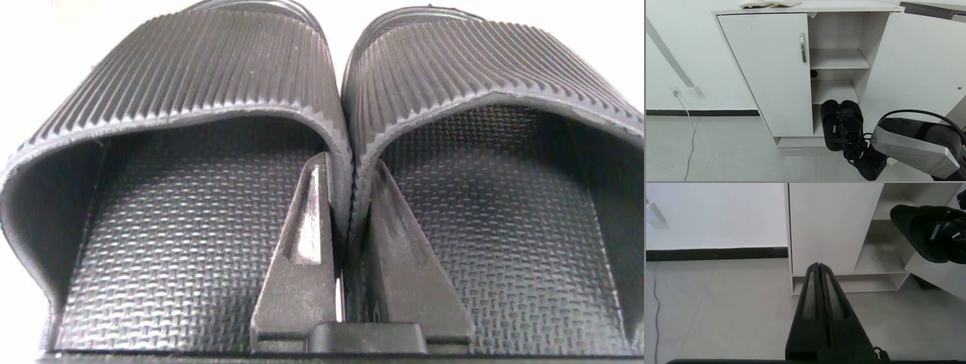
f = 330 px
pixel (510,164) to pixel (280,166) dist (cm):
10.1
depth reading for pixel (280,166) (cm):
13.4
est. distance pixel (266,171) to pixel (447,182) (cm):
7.5
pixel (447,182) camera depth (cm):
13.6
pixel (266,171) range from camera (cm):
13.4
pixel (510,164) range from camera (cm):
14.4
